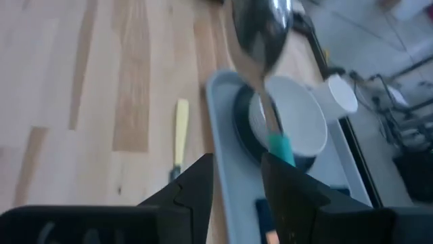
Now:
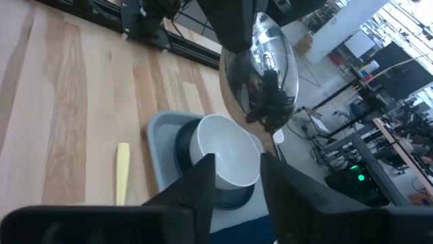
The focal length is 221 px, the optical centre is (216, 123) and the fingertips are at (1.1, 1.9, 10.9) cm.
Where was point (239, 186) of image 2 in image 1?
[302, 154]
